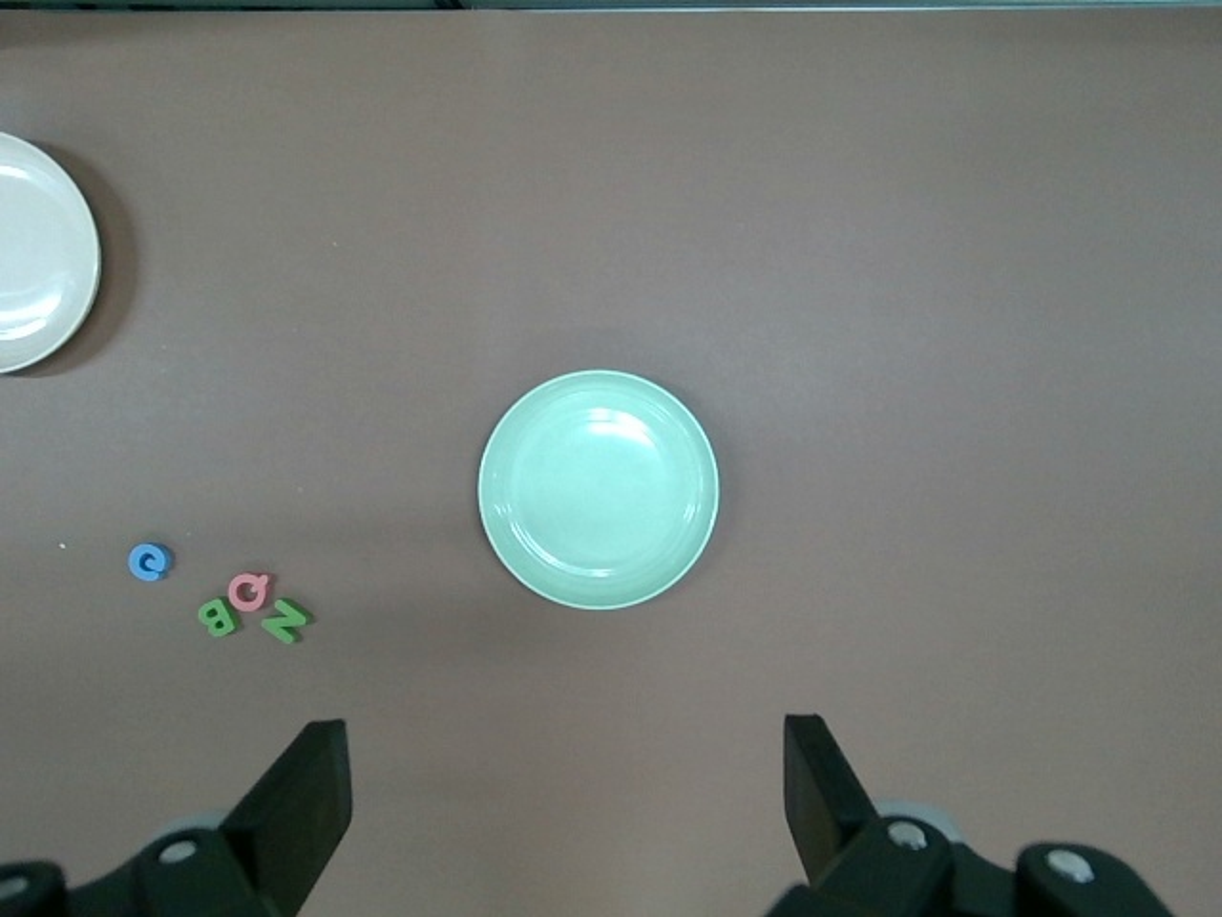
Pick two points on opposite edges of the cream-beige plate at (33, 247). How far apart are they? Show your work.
True span ≈ 16.0 cm
Opposite edges: (51, 159), (51, 354)
Span in pixels = 354 - 159 = 195 px
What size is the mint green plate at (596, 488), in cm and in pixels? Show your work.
True span ≈ 20.0 cm
Opposite edges: (478, 490), (718, 490)
Span in pixels = 718 - 478 = 240 px
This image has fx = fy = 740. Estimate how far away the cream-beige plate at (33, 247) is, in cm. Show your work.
Depth = focal length * true span / span in pixels = 740 * 16.0 / 195 = 60.7 cm
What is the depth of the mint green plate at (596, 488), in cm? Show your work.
Depth = focal length * true span / span in pixels = 740 * 20.0 / 240 = 61.7 cm
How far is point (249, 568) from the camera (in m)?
0.639
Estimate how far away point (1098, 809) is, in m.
0.650
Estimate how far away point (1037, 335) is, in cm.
62.9
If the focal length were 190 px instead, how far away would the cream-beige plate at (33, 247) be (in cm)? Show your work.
Depth = focal length * true span / span in pixels = 190 * 16.0 / 195 = 15.6 cm
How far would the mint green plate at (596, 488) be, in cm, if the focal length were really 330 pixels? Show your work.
Depth = focal length * true span / span in pixels = 330 * 20.0 / 240 = 27.5 cm
